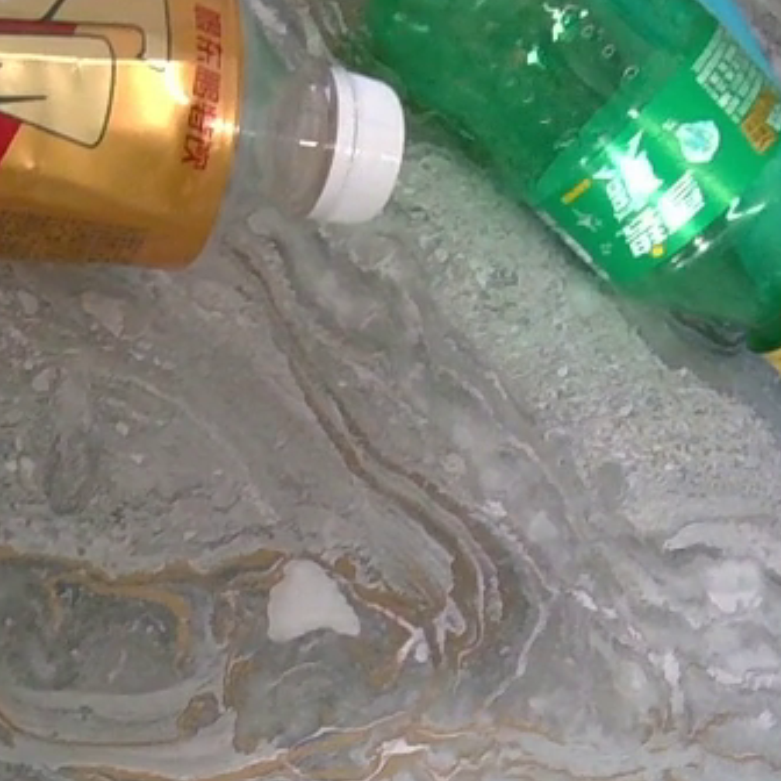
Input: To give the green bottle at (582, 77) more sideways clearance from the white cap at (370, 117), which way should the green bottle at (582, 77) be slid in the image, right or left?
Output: right
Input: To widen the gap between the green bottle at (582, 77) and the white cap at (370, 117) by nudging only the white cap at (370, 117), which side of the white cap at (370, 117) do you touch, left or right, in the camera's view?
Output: right
